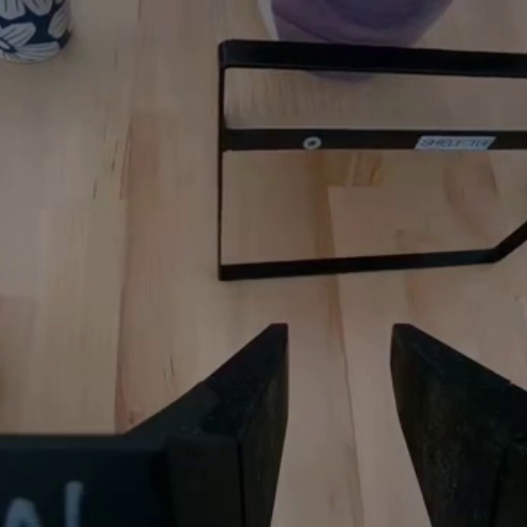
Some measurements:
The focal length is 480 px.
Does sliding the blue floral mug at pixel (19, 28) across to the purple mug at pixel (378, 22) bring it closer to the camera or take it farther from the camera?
closer
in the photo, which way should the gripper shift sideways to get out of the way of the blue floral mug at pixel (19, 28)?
right
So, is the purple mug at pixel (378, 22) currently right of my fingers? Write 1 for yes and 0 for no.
1
